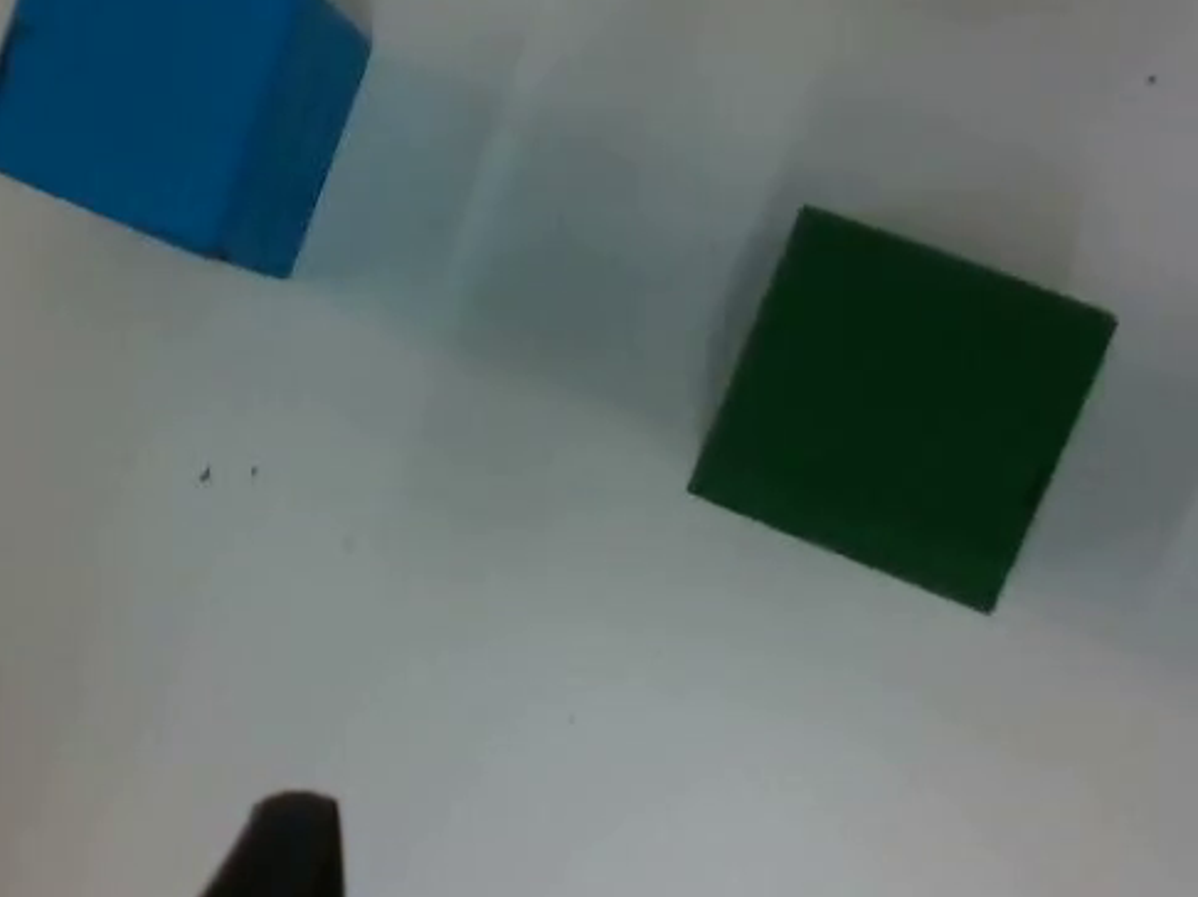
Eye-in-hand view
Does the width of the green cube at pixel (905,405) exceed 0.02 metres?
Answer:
Yes.
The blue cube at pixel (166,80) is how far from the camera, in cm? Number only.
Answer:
25.6
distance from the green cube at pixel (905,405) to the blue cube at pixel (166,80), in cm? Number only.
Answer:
13.3
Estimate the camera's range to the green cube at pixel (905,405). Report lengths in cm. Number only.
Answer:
23.3
